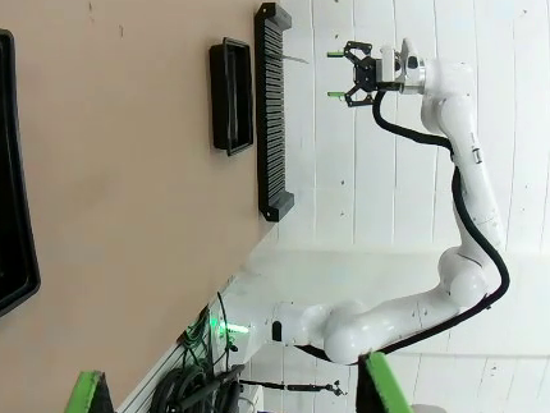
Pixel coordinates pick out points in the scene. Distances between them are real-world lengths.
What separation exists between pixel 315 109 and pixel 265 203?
1.26 m

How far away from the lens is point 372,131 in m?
2.12

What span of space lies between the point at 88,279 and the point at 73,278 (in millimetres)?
23

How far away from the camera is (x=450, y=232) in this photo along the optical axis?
2103mm

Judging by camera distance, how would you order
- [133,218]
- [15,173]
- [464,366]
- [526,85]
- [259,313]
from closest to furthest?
[15,173], [133,218], [259,313], [526,85], [464,366]

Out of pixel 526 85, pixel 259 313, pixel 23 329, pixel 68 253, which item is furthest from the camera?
pixel 526 85

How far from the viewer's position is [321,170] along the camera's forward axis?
7.243ft

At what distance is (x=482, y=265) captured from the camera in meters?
0.94

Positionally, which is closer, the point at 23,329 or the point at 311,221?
the point at 23,329

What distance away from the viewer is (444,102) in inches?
37.78

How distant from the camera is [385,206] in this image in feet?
7.09

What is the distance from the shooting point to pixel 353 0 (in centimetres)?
201.7

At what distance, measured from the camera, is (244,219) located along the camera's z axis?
91.6 centimetres

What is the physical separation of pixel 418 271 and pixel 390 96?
839 millimetres

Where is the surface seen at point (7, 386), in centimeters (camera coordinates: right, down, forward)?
(-20.8, 13.9, 29.8)

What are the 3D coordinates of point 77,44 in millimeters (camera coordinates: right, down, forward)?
(-179, -151, 380)

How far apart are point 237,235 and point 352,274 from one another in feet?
4.76

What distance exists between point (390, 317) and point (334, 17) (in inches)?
60.55

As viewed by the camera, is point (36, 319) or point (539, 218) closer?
point (36, 319)

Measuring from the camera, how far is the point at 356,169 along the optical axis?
2.17 meters

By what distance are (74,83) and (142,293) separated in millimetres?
258

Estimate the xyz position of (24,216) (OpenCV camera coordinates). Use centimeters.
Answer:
(-17.3, 0.6, 28.8)

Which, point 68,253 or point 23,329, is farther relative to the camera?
point 68,253
